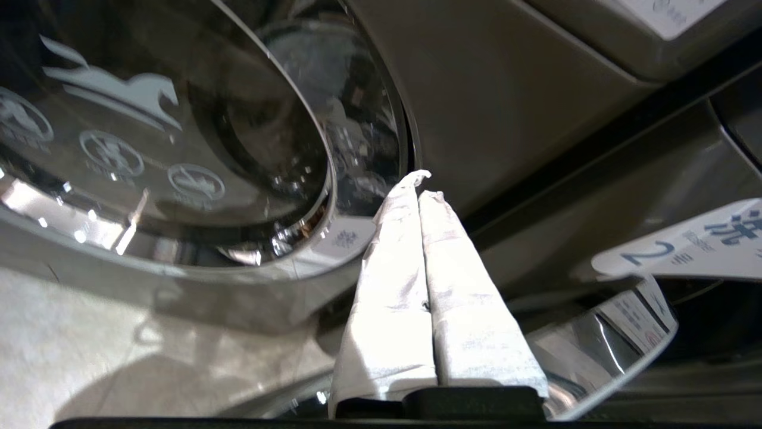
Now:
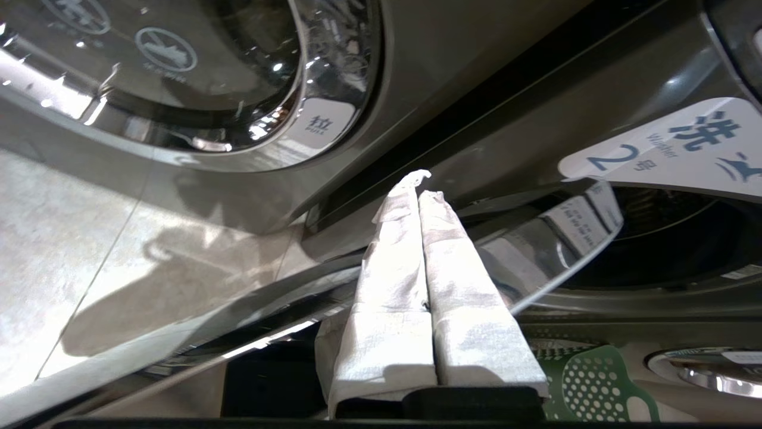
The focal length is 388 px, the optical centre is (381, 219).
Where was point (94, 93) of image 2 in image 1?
[125, 220]
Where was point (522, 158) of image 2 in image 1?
[552, 255]
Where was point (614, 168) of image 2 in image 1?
[651, 263]
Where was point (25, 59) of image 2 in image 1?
[60, 198]
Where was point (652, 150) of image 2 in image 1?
[689, 245]
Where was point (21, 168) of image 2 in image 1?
[34, 289]
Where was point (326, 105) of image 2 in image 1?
[353, 221]
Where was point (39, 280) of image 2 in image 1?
[43, 411]
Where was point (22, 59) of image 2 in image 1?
[58, 198]
